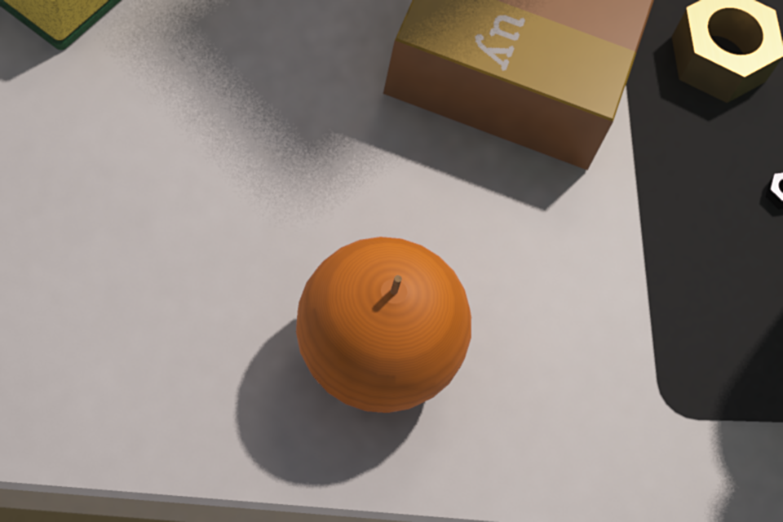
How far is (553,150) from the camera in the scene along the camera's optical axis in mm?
520

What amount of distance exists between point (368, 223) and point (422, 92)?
0.192 feet

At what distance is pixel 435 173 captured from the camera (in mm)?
516

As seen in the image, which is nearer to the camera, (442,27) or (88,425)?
(88,425)

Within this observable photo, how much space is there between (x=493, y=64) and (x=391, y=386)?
0.137 meters

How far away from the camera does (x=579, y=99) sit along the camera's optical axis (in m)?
0.492

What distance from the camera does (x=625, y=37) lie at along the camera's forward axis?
50.7 centimetres

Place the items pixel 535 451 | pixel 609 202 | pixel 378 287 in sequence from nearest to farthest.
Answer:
pixel 378 287
pixel 535 451
pixel 609 202

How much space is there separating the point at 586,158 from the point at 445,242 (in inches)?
2.64

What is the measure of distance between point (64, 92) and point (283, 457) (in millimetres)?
171

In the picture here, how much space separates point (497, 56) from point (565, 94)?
3.0 centimetres

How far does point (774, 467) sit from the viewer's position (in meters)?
0.480

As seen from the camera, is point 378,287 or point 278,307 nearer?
point 378,287

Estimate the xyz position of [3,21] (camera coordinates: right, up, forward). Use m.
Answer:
(-0.155, 0.096, 0.521)

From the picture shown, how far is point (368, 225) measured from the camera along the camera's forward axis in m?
0.502

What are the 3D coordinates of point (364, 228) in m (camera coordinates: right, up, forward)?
(-0.011, 0.012, 0.501)

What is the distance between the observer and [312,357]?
1.439 ft

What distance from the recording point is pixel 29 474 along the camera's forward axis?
445mm

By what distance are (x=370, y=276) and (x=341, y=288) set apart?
0.011 meters

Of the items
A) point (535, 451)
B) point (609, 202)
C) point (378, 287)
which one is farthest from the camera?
point (609, 202)

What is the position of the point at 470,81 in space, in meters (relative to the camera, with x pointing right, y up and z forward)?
(0.030, 0.069, 0.500)

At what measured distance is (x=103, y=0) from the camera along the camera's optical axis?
1.704 ft
